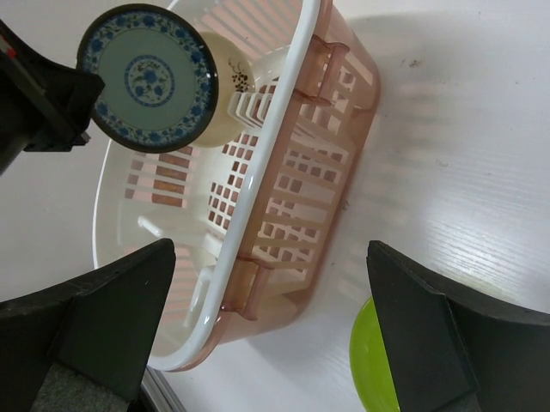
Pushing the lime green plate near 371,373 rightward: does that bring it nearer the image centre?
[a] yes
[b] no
[b] no
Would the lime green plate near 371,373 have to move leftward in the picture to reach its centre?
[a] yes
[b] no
[a] yes
